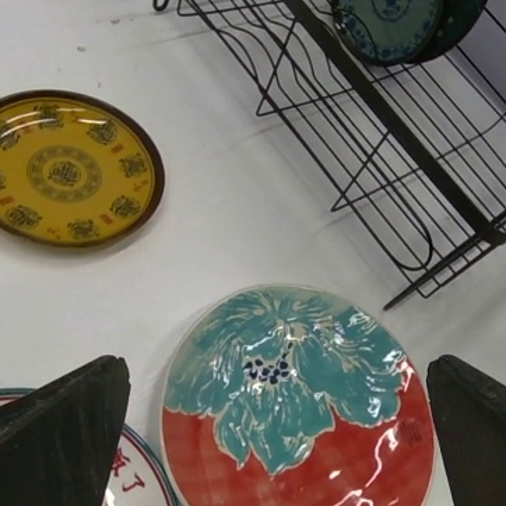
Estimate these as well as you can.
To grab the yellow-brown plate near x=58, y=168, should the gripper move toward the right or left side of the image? left
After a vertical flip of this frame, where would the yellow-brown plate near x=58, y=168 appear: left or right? left
